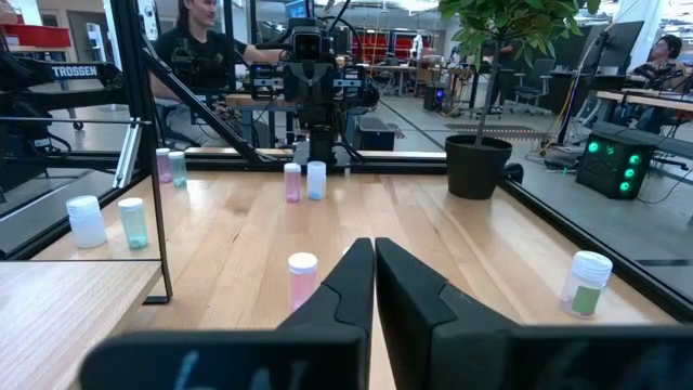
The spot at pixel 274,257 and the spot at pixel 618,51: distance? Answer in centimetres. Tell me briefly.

433.7 cm or so.

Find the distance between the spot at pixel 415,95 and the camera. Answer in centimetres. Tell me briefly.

Somewhere near 444.1 cm.

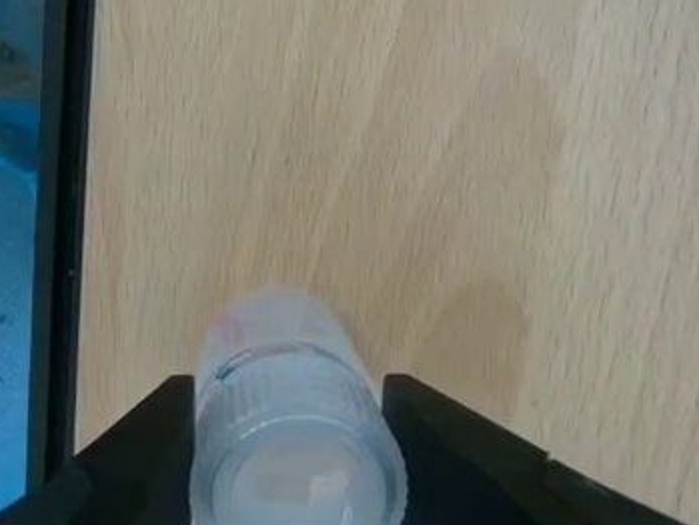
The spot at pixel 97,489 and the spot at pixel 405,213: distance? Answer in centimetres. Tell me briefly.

9.9 cm or so.

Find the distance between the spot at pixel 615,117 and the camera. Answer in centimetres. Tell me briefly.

Somewhere near 14.6 cm.

